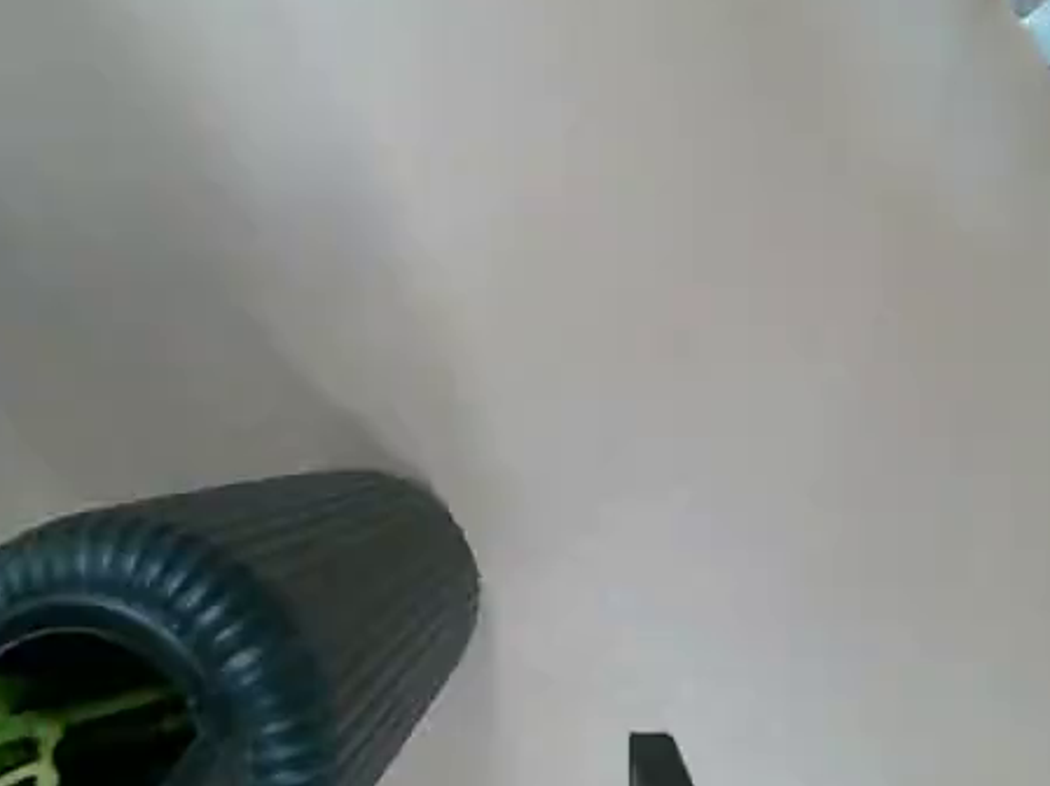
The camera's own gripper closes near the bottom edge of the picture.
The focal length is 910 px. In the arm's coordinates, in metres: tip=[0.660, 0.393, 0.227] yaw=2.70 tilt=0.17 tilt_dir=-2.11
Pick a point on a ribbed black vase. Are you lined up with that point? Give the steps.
Ribbed black vase: at (302, 602)
Where the gripper would land: (460, 614)
Offset right in the picture ≈ -0.035 m
Offset up in the picture ≈ 0.020 m
Picture right, in the arm's axes = (cos(yaw), sin(yaw)) = (cos(2.70), sin(2.70)) = (-0.904, 0.427)
Picture up, in the arm's axes = (-sin(yaw), cos(yaw)) = (-0.427, -0.904)
Move = offset right × picture right + offset up × picture up = -0.035 × (-0.904, 0.427) + 0.020 × (-0.427, -0.904) = (0.023, -0.033) m
New position = tip + move = (0.660, 0.393) + (0.023, -0.033) = (0.683, 0.360) m
Length of the move = √(0.023² + (-0.033)²) = 0.040 m
Lined up (within 0.02 m)? 0.040 ≥ 0.02, so no
